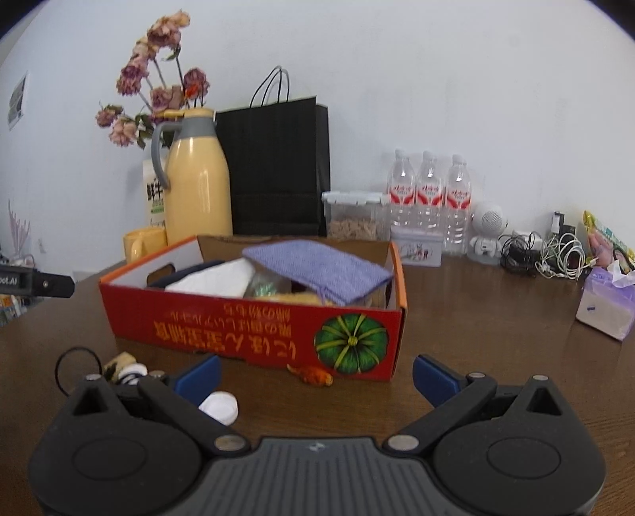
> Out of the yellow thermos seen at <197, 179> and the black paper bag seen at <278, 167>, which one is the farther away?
Probably the black paper bag.
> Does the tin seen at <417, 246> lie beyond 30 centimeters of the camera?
Yes.
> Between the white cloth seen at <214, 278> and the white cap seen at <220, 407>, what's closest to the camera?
The white cap.
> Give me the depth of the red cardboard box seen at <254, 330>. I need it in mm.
Approximately 243 millimeters.
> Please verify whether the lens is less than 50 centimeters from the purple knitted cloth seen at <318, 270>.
Yes.
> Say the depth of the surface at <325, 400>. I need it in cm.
About 22.2 centimeters.
